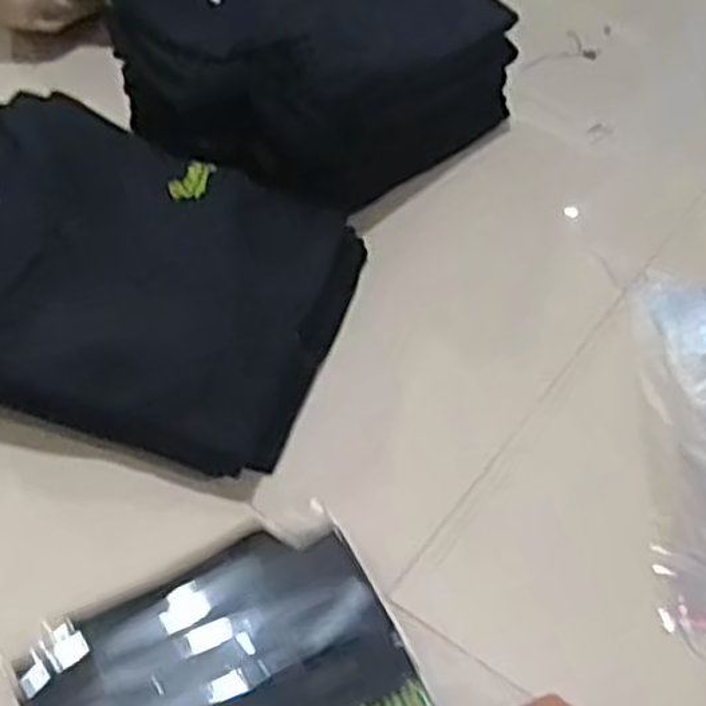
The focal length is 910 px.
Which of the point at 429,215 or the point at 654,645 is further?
the point at 429,215

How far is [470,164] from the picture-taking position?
1.042 meters

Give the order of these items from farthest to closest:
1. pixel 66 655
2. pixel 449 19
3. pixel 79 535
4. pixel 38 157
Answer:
1. pixel 449 19
2. pixel 38 157
3. pixel 79 535
4. pixel 66 655

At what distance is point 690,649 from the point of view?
69.4 centimetres

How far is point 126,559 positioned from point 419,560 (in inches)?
9.37

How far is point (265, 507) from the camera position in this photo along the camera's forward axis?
0.749 meters

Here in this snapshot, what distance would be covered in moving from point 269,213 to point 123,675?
0.416 m

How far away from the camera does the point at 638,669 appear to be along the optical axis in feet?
2.232

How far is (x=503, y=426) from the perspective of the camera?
32.56 inches

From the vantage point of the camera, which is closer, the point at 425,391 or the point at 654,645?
the point at 654,645

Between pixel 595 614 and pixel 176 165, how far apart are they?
20.92 inches

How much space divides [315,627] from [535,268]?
17.63 inches

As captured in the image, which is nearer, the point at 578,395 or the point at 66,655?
the point at 66,655

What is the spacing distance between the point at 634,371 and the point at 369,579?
333 mm

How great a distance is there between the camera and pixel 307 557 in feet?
2.365

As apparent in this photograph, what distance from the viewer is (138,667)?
65.1cm

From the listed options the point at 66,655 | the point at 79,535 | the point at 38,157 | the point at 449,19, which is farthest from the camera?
the point at 449,19

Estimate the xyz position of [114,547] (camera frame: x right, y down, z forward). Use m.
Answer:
(-0.192, 0.157, 0.706)

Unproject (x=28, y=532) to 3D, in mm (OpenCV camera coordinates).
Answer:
(-264, 147, 712)

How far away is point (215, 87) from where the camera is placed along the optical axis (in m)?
0.797

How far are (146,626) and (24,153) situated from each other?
413mm

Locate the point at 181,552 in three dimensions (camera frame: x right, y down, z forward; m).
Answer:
(-0.138, 0.161, 0.707)

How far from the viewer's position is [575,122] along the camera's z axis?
107.7 centimetres
